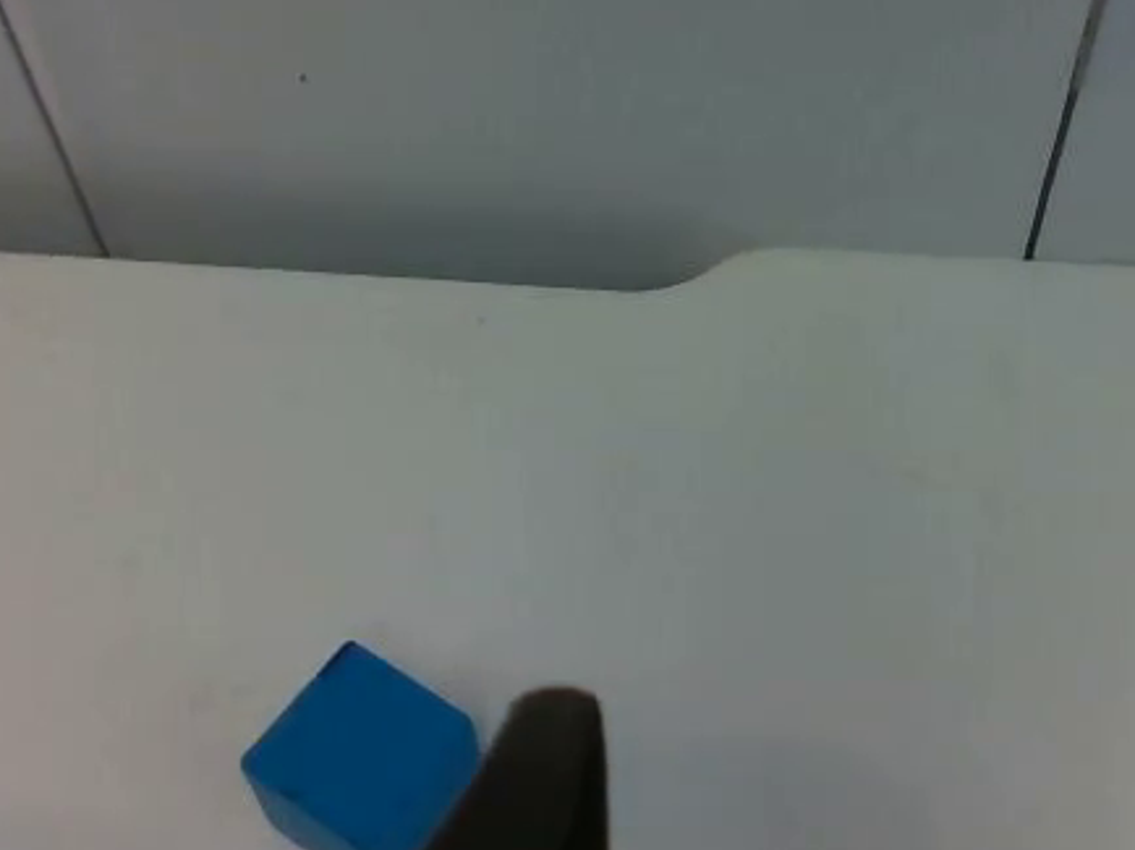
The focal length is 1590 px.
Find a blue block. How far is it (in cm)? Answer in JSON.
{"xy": [362, 767], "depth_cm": 47.3}
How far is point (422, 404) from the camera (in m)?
0.63
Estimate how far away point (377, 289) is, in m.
0.67
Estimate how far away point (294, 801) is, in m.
0.47
